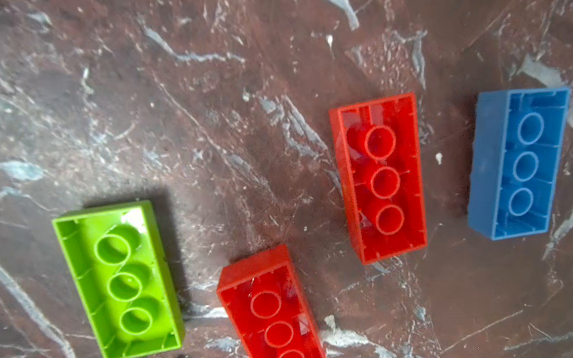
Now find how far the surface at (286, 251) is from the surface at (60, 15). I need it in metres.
roughly 0.117 metres
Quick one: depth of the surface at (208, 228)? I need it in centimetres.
14.4 centimetres, roughly.
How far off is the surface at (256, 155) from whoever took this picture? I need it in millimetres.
Looks like 139 millimetres.
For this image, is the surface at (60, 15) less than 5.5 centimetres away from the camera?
No
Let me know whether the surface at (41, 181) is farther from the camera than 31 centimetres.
No
